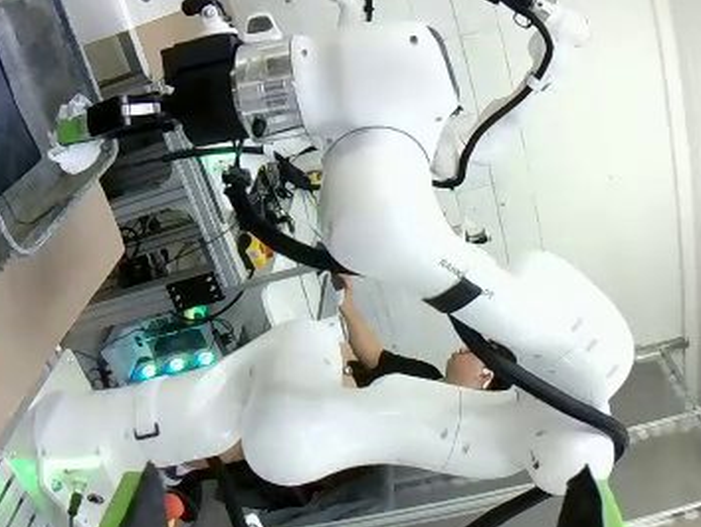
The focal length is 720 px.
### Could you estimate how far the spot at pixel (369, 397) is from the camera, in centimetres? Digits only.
78.6

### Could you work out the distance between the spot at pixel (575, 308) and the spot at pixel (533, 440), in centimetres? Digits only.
17.1

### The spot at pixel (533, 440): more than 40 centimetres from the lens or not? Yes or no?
yes

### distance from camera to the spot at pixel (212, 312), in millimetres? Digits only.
2109

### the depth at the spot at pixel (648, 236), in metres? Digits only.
3.591

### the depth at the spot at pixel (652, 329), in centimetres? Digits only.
385.3

